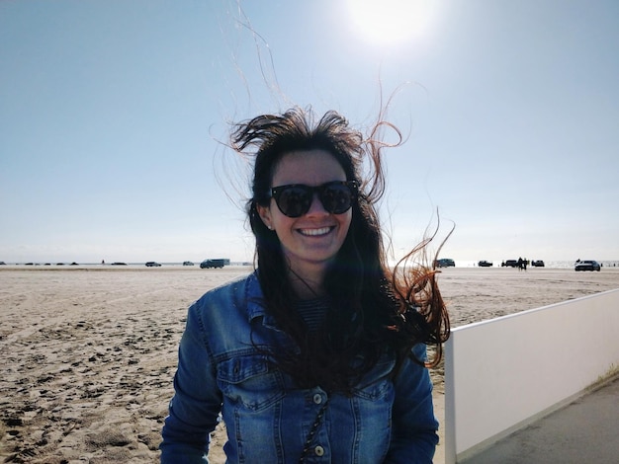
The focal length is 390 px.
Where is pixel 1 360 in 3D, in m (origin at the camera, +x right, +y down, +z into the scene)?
(-5.05, 2.11, 6.36)

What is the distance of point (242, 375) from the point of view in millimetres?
1386

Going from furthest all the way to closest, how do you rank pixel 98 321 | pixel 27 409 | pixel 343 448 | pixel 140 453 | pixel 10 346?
pixel 98 321
pixel 10 346
pixel 27 409
pixel 140 453
pixel 343 448

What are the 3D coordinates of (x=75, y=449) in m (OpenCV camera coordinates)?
(-2.16, 2.01, 3.58)

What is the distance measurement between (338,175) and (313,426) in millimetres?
926

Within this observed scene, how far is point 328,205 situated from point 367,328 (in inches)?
19.1

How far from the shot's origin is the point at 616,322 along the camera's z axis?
5.00m

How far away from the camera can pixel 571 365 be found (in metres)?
4.08

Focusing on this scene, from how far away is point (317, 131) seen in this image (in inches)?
62.1

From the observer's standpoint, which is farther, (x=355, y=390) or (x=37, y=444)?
(x=37, y=444)

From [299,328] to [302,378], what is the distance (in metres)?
0.17

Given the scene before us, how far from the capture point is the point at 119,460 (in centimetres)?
339

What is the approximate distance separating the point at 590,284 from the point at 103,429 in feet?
82.2

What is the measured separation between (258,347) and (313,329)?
0.71 ft

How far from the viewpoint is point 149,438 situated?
377 centimetres

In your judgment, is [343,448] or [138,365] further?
[138,365]

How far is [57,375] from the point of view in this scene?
559cm

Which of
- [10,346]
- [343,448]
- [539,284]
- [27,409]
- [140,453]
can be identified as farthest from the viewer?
[539,284]

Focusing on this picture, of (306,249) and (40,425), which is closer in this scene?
(306,249)

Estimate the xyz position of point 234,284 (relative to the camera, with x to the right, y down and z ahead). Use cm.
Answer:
(-30, 21, 158)

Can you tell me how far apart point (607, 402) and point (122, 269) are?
56.3 meters

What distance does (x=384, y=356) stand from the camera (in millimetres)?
1440

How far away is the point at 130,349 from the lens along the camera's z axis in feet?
23.2
